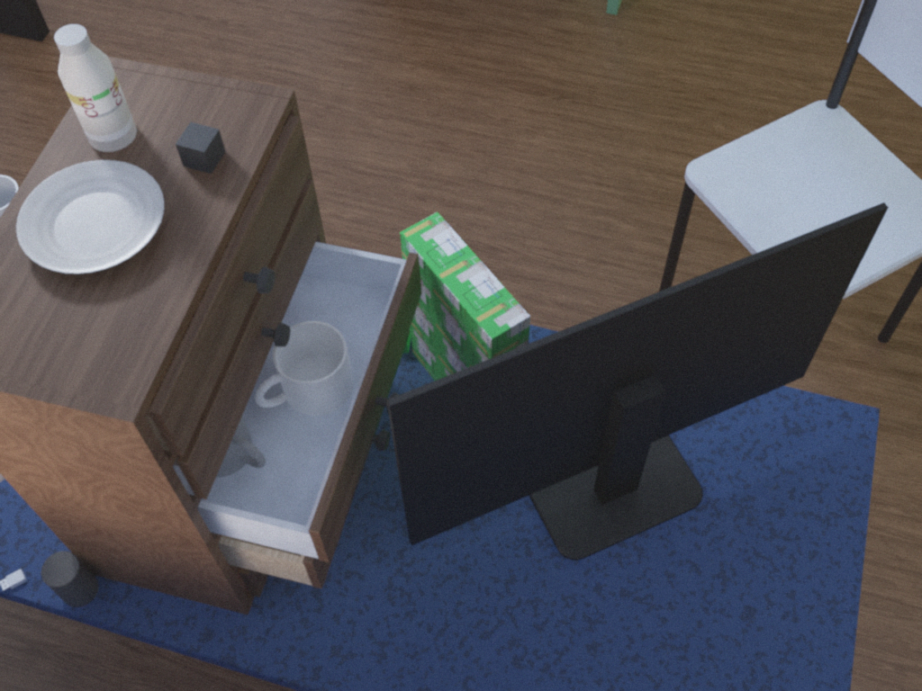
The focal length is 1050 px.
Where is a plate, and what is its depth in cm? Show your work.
Pixel: (90, 216)
Edges: (19, 240), (161, 193)
Span in pixels = √((161 - 19)² + (240 - 193)²) = 150 px
Physical span ≈ 14.1 cm
Depth = focal length × physical span / span in pixels = 1050 × 14.1 / 150 = 98.7 cm
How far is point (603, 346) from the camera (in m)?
1.113
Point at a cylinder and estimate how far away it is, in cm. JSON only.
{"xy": [69, 578], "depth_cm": 131.2}
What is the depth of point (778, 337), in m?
1.297
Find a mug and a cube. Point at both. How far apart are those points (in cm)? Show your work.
Mug: at (309, 363), depth ≈ 130.2 cm
Cube: at (201, 148), depth ≈ 104.8 cm
Offset in the image plane ≈ 23.2 cm
Depth offset = 130.2 - 104.8 = 25.4 cm
Distance = √(offset in the image plane² + depth offset²) = √(23.2² + 25.4²) = 34.4 cm
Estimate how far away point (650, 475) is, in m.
1.449
